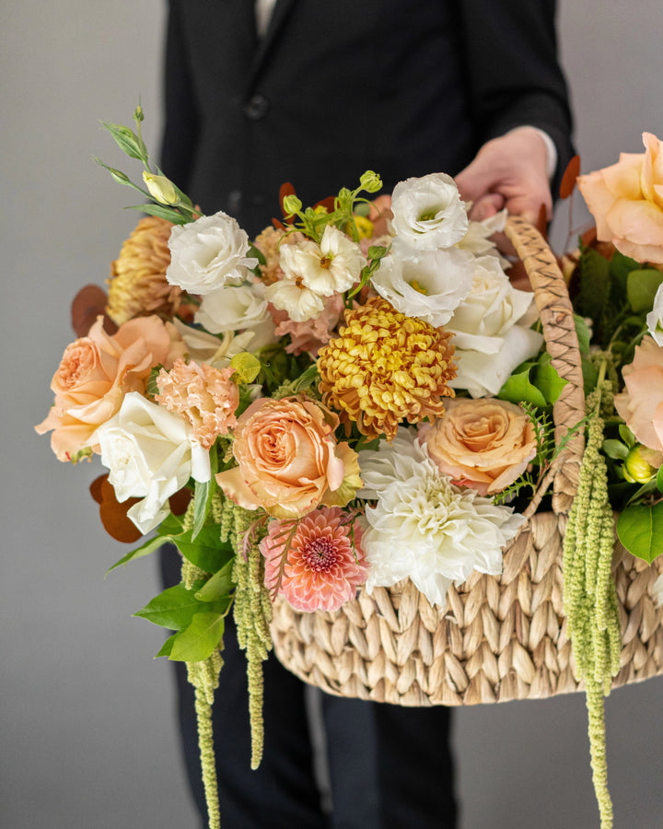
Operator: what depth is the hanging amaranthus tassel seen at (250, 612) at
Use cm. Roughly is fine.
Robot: 81 cm.
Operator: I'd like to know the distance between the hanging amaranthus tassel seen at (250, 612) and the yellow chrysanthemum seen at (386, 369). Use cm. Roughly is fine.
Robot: 22 cm.
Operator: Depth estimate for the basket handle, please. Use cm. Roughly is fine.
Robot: 77 cm.
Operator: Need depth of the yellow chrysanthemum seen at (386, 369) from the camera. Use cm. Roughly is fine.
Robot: 75 cm.
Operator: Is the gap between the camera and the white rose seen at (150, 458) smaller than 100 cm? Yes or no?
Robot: Yes.
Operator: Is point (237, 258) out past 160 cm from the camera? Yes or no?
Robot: No.
